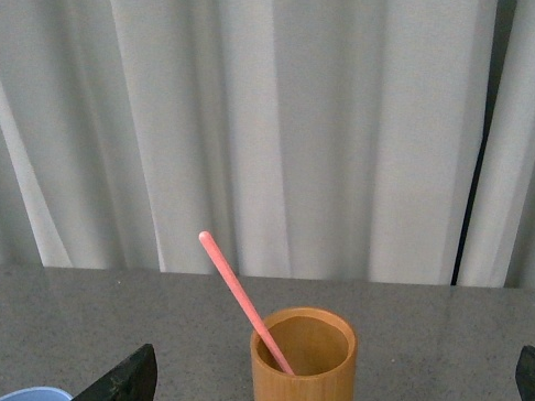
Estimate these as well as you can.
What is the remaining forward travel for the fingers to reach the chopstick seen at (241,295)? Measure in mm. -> 188 millimetres
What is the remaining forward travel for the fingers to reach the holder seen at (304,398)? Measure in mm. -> 138 millimetres
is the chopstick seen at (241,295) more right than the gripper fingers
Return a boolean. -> False
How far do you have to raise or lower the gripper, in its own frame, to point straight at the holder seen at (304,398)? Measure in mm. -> Down: 165 millimetres
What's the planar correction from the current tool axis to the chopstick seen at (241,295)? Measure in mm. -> Left: 46 millimetres, down: 114 millimetres
